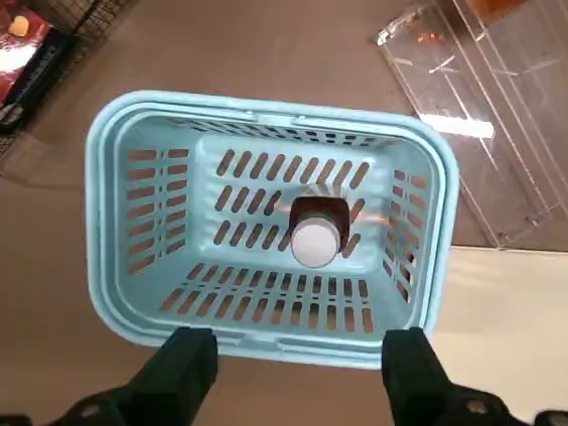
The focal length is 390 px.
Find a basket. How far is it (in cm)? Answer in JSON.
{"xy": [195, 177], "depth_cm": 50.5}
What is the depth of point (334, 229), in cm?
32.2
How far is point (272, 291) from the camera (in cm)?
45.3
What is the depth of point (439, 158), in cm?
32.8
